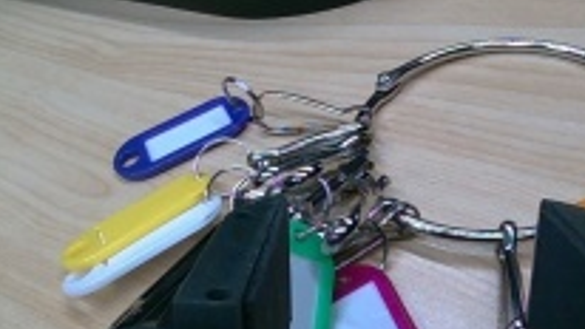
Looking at this photo, what's the depth of the point at (242, 279), in m?
Answer: Estimated at 0.078 m.
Looking at this photo, what's the depth of the point at (271, 143), in m?
Answer: Estimated at 0.200 m.
Looking at this photo, what's the depth of the point at (558, 134), in m?
Answer: Estimated at 0.172 m.
Looking at this photo, what's the depth of the point at (237, 1), in m?
Answer: Estimated at 0.255 m.
Looking at this photo, what's the depth of the point at (276, 188), in m?
Answer: Estimated at 0.161 m.
Looking at this photo, what's the depth of the point at (325, 120), in m?
Answer: Estimated at 0.201 m.
In this picture, how far from the camera is the point at (359, 239), in m?
Answer: Estimated at 0.154 m.
What's the length of the vector from the point at (558, 134) to the point at (237, 1), in m?
Answer: Approximately 0.139 m.
